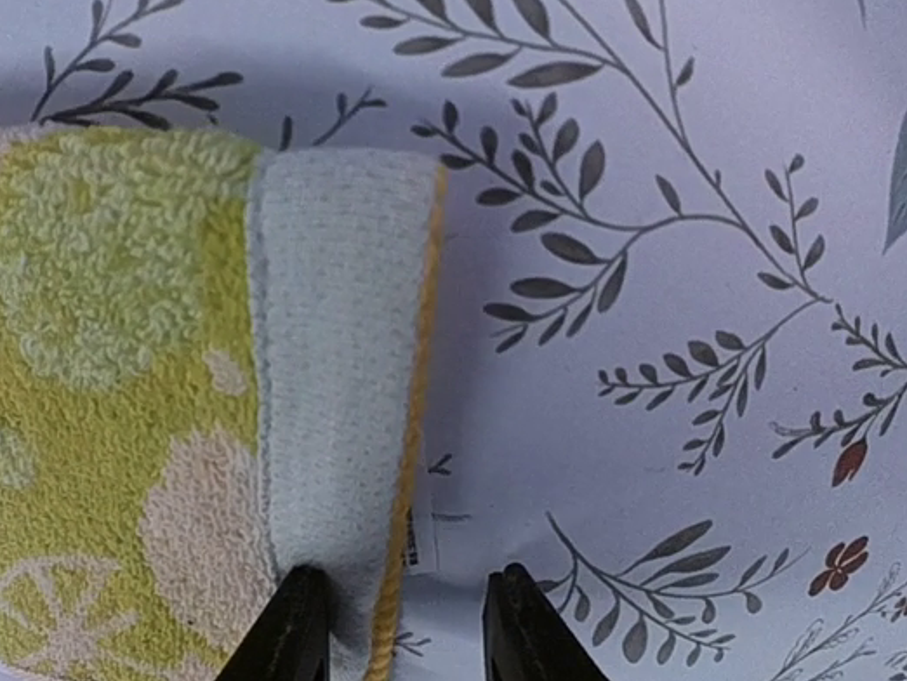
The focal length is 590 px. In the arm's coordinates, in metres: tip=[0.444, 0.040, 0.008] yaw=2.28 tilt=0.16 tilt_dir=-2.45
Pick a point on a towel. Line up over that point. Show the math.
Towel: at (136, 348)
Going straight down, the gripper lands at: (406, 591)
Gap right in the picture ~ -0.038 m
Gap up in the picture ~ 0.046 m
Picture right, in the arm's axes = (cos(yaw), sin(yaw)) = (cos(2.28), sin(2.28)) = (-0.651, 0.759)
Picture up, in the arm's axes = (-sin(yaw), cos(yaw)) = (-0.759, -0.651)
Move = gap right * picture right + gap up * picture up = -0.038 * (-0.651, 0.759) + 0.046 * (-0.759, -0.651) = (-0.010, -0.059) m
New position = tip + move = (0.444, 0.040) + (-0.010, -0.059) = (0.434, -0.019) m
Length of the move = sqrt((-0.010)**2 + (-0.059)**2) = 0.060 m
Lined up to begin with (within 0.02 m)? 0.060 >= 0.02, so no
